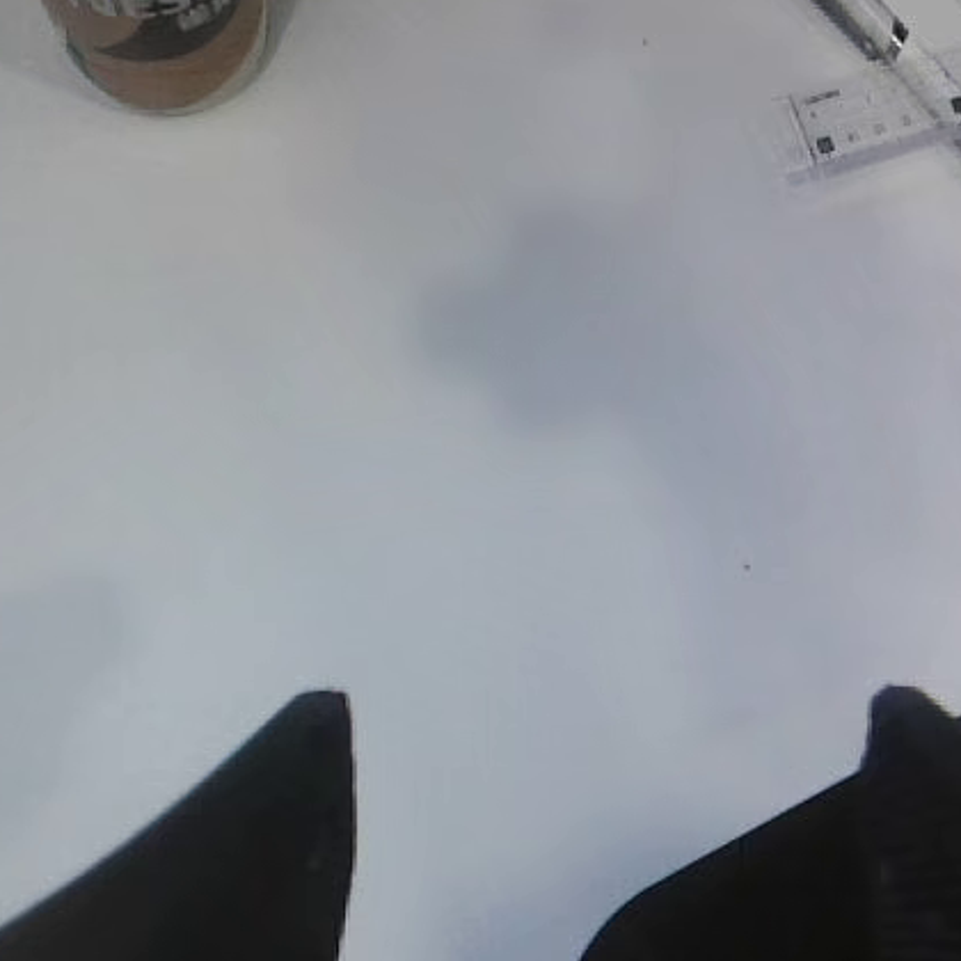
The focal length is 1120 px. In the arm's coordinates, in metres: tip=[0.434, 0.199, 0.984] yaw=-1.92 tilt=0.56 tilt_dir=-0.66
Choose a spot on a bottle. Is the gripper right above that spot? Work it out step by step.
Bottle: at (168, 35)
Where the gripper would land: (463, 695)
Gap right in the picture: about -0.081 m
Gap up in the picture: about 0.167 m
Picture right, in the arm's axes = (cos(yaw), sin(yaw)) = (cos(-1.92), sin(-1.92)) = (-0.342, -0.940)
Picture up, in the arm's axes = (-sin(yaw), cos(yaw)) = (0.940, -0.342)
Move = gap right * picture right + gap up * picture up = -0.081 * (-0.342, -0.940) + 0.167 * (0.940, -0.342) = (0.185, 0.019) m
Target = tip + move = (0.434, 0.199) + (0.185, 0.019) = (0.619, 0.218) m
Distance to move = sqrt(0.185^2 + 0.019^2) = 0.186 m
Lined up (within 0.02 m)? 0.186 >= 0.02, so no
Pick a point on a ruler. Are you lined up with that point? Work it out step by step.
Ruler: at (866, 120)
Where the gripper would land: (463, 695)
Gap right in the picture: about 0.127 m
Gap up in the picture: about 0.185 m
Picture right, in the arm's axes = (cos(yaw), sin(yaw)) = (cos(-1.92), sin(-1.92)) = (-0.342, -0.940)
Picture up, in the arm's axes = (-sin(yaw), cos(yaw)) = (0.940, -0.342)
Move = gap right * picture right + gap up * picture up = 0.127 * (-0.342, -0.940) + 0.185 * (0.940, -0.342) = (0.130, -0.183) m
Target = tip + move = (0.434, 0.199) + (0.130, -0.183) = (0.564, 0.016) m
Distance to move = sqrt(0.130^2 + (-0.183)^2) = 0.224 m
Lined up (within 0.02 m)? 0.224 >= 0.02, so no
